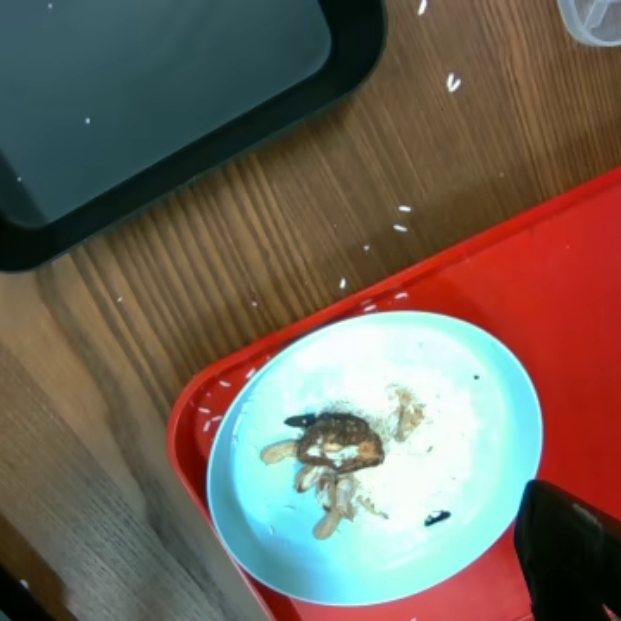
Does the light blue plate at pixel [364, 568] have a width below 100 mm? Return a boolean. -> false
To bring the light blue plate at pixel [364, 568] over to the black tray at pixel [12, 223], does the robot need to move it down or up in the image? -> up
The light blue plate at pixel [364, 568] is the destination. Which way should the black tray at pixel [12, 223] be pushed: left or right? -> right
